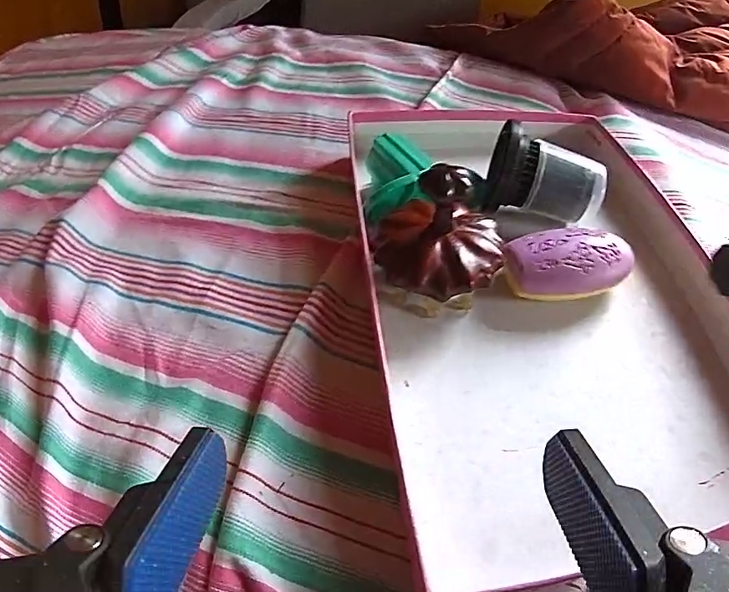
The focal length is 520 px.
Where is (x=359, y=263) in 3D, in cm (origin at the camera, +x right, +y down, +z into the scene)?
(-0.3, -1.7, 26.9)

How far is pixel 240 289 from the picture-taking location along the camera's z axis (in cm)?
26.7

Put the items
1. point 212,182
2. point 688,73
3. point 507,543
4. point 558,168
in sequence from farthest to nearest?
point 688,73
point 212,182
point 558,168
point 507,543

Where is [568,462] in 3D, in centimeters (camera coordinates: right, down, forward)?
(4.2, 3.5, 9.7)

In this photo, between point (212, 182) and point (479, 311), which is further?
point (212, 182)

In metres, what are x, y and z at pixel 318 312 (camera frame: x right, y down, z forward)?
(-0.022, 0.008, 0.243)

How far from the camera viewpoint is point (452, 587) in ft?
0.529

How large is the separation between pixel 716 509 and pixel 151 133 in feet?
1.423

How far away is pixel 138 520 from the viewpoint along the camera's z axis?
0.256ft

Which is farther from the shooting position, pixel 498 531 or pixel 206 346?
pixel 206 346

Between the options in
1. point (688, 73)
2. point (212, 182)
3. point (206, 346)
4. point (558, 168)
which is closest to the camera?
point (206, 346)

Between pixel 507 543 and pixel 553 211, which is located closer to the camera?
pixel 507 543

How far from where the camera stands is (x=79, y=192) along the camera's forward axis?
0.330 metres

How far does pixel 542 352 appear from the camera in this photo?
233 mm

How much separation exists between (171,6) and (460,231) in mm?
1373

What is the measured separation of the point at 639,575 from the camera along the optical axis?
6.4cm

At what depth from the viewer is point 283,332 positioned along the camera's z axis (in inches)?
9.69

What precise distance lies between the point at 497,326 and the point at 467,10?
0.889 m

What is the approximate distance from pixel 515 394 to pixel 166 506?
0.169 metres

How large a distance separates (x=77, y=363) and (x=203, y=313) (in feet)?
0.231

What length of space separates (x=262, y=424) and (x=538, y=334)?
0.137 meters

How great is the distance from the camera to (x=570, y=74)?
447 millimetres

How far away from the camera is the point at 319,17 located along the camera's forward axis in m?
0.984
